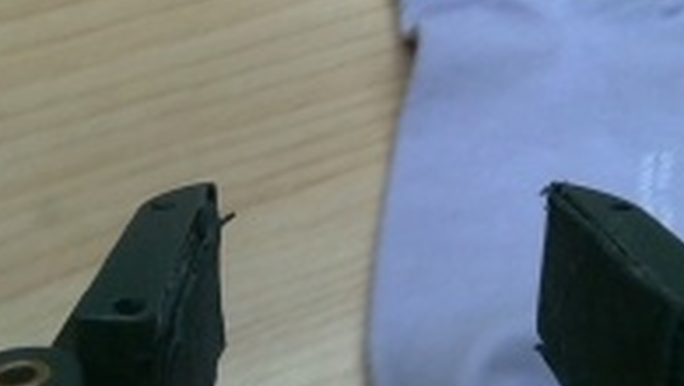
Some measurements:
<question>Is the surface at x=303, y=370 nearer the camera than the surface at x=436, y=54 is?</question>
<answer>yes</answer>
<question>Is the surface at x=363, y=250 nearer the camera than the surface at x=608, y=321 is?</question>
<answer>no</answer>
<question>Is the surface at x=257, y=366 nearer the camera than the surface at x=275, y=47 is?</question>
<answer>yes</answer>
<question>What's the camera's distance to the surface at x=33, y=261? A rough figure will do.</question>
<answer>6 inches</answer>
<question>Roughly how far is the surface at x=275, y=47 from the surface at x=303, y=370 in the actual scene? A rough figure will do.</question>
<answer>3 inches</answer>
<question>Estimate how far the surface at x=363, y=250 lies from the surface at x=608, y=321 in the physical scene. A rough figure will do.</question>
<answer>3 inches</answer>
